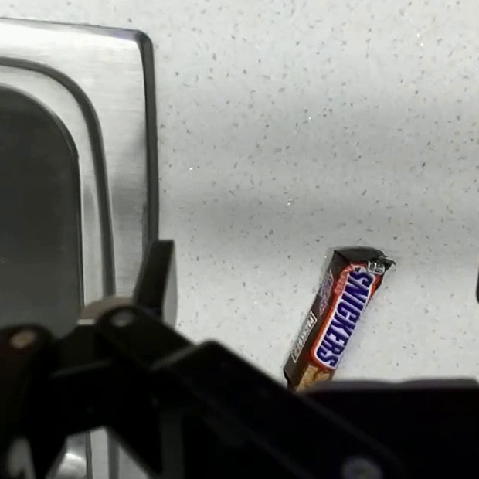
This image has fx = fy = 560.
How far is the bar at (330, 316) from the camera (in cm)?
36.2
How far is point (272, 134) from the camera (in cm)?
34.6
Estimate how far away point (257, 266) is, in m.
0.38
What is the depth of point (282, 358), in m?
0.40
